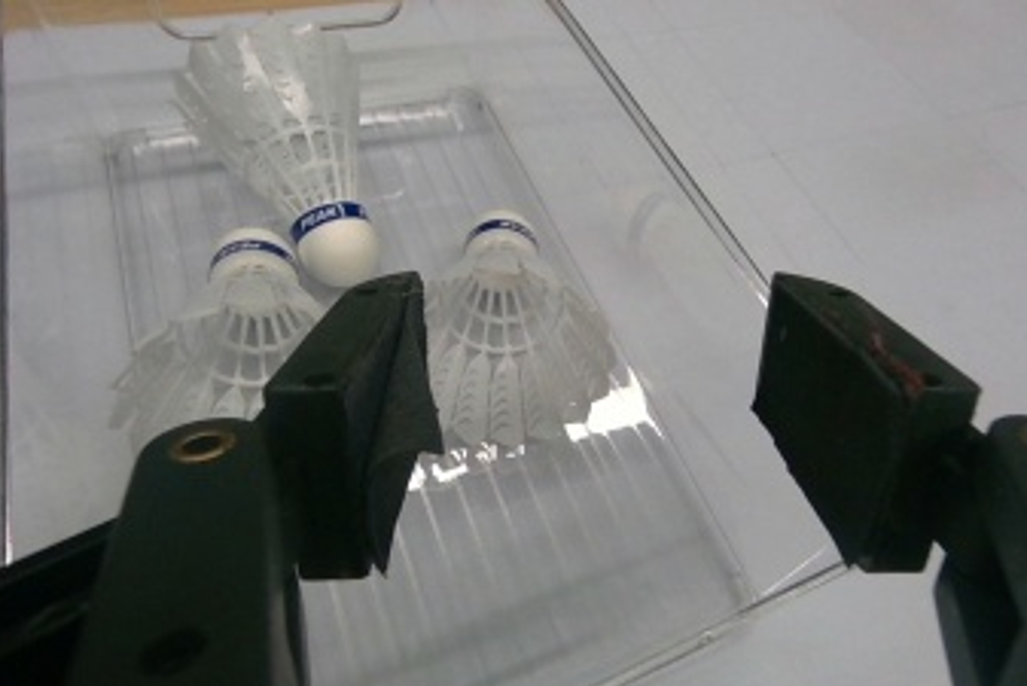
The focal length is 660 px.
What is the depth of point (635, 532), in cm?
20.3
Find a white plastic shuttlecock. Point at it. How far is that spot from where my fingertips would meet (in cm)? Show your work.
Where the fingertips would meet: pixel (593, 337), depth ≈ 10.8 cm
White plastic shuttlecock: pixel (522, 349), depth ≈ 21.4 cm
Ahead = object depth − fingertip depth = 21.4 − 10.8 = 10.6 cm
Right of the fingertips ≈ -1.8 cm
Down from the fingertips ≈ -0.1 cm
Distance = √(ahead² + right² + down²) = √(10.6² + (-1.8)² + (-0.1)²) = 10.8 cm
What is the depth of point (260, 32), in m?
0.210
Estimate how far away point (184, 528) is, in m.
0.062
